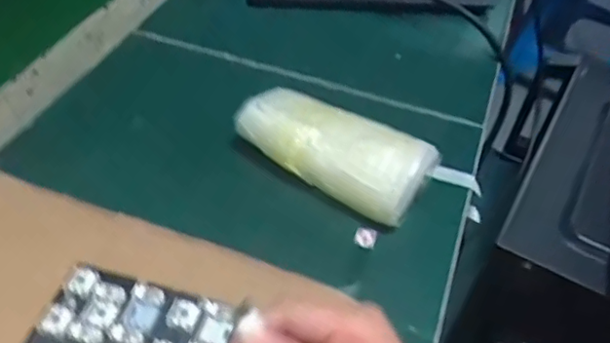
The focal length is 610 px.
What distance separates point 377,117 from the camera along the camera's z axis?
0.499 m

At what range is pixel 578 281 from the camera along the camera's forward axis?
0.505m

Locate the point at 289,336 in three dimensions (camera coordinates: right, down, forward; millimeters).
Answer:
(-6, 66, 244)

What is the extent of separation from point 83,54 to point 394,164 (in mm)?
270

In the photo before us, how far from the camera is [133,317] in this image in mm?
299

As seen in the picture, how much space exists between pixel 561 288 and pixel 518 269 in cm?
3.7

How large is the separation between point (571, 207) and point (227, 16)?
370 mm

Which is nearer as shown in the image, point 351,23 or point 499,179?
point 351,23

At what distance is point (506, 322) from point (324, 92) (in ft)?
0.931

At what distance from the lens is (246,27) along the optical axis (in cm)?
58.5

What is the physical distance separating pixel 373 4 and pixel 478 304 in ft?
0.985

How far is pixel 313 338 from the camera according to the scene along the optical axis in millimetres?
246

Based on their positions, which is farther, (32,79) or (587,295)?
(587,295)

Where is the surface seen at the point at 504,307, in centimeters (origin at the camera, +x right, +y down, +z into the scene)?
(18.5, 12.6, 56.4)

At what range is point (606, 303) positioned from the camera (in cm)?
50.1

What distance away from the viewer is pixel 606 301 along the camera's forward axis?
0.499 meters

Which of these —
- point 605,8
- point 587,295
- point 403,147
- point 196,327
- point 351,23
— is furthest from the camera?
point 605,8

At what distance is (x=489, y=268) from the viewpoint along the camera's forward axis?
53.7 centimetres

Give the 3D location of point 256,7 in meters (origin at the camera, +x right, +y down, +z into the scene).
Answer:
(-0.045, -0.152, 0.564)

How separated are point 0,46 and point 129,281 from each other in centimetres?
95.0

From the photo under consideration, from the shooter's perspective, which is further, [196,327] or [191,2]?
[191,2]

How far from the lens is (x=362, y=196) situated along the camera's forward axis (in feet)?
1.222

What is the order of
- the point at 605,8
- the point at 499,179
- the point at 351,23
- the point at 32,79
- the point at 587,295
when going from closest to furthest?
the point at 32,79 → the point at 587,295 → the point at 351,23 → the point at 499,179 → the point at 605,8
